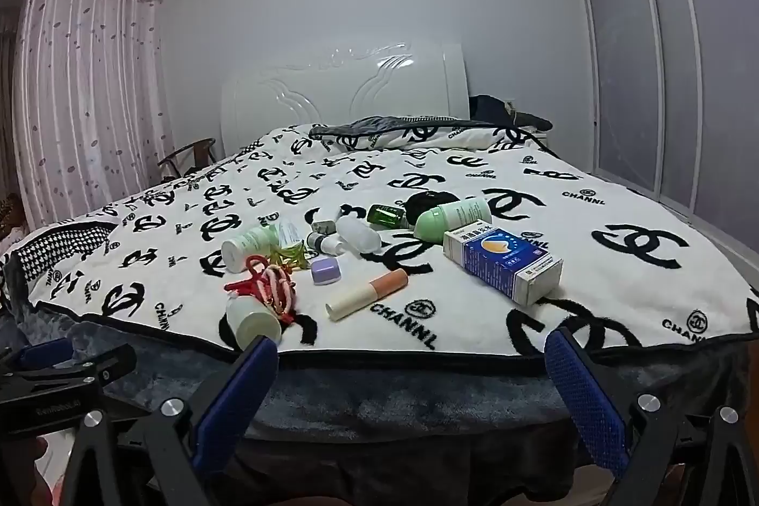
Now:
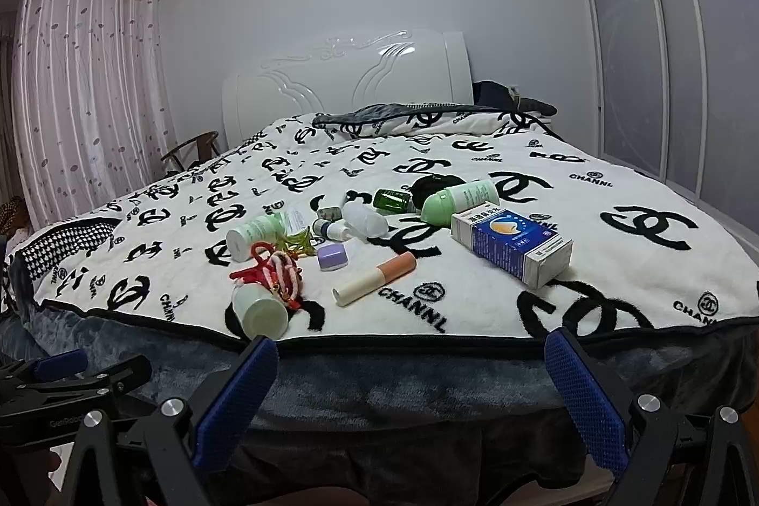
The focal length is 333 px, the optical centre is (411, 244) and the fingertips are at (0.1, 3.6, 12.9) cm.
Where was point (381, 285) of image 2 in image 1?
[373, 301]
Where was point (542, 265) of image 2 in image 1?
[532, 284]
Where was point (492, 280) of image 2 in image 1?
[483, 298]
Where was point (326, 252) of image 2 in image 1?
[319, 266]
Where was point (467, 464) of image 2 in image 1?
[456, 476]
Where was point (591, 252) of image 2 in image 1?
[581, 270]
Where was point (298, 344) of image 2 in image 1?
[290, 357]
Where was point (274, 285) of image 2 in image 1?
[268, 298]
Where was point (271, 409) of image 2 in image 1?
[262, 420]
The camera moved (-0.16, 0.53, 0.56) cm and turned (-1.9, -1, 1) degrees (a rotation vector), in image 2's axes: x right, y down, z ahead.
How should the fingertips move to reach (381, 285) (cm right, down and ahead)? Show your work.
Same point in image 1: (373, 301)
Lens distortion: small
With the camera's turn undone = (373, 301) rotated by (1.9, 1, -1) degrees = (380, 290)
Parallax in y = 290 − 285 = 5 px, too small to triangulate
Depth by eye ≈ 29.6 cm
Right of the camera = (x − centre x) × depth / focal length = (381 − 411) × 29.6 / 333 = -2.7 cm
Down from the camera = (y − centre y) × depth / focal length = (285 − 244) × 29.6 / 333 = 3.6 cm
Offset = (right, down, depth) − fingertips = (-2.7, 3.6, 29.6) − (0.1, 3.6, 12.9) = (-2.8, 0.0, 16.7) cm
Between the fingers? no
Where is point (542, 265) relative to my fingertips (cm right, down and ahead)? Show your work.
Same point in image 1: (532, 284)
Lens distortion: small
With the camera's turn undone = (532, 284) rotated by (1.9, 1, -1) degrees = (539, 271)
Parallax in y = 271 − 265 = 6 px, too small to triangulate
Depth by eye ≈ 25.8 cm
Right of the camera ≈ 10.8 cm
Down from the camera ≈ 1.7 cm
Offset = (right, down, depth) − fingertips = (10.8, 1.7, 25.8) − (0.1, 3.6, 12.9) = (10.7, -1.9, 12.9) cm
Between the fingers? no
